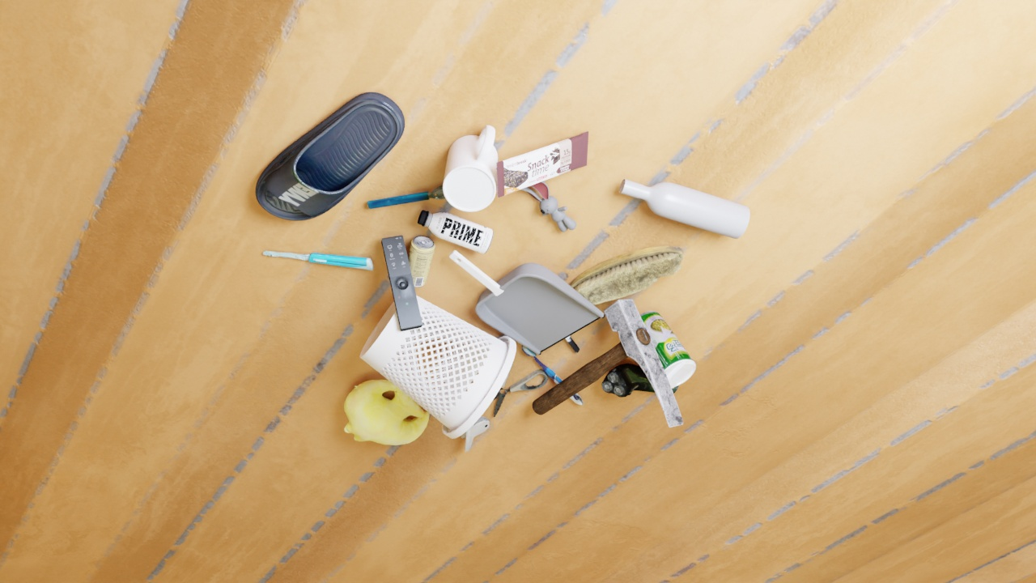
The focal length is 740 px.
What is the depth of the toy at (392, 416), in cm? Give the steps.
Opposite edges: (344, 413), (428, 414)
Real span across the line of sight ≈ 15.9 cm
Span in the image = sqrt((428 - 344)^2 + (414 - 413)^2) = 84 px
Depth = focal length * real span / span in the image = 740 * 15.9 / 84 = 140.1 cm
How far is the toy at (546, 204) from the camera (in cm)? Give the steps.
Opposite edges: (533, 185), (571, 230)
Real span across the line of sight ≈ 8.8 cm
Span in the image = sqrt((571 - 533)^2 + (230 - 185)^2) = 59 px
Depth = focal length * real span / span in the image = 740 * 8.8 / 59 = 110.4 cm
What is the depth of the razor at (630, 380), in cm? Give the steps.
Opposite edges: (601, 386), (647, 378)
Real span across the line of sight ≈ 8.4 cm
Span in the image = sqrt((647 - 601)^2 + (386 - 378)^2) = 47 px
Depth = focal length * real span / span in the image = 740 * 8.4 / 47 = 132.3 cm
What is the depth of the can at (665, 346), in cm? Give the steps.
Opposite edges: (652, 311), (683, 383)
Real span across the line of sight ≈ 13.1 cm
Span in the image = sqrt((683 - 652)^2 + (383 - 311)^2) = 78 px
Depth = focal length * real span / span in the image = 740 * 13.1 / 78 = 124.3 cm
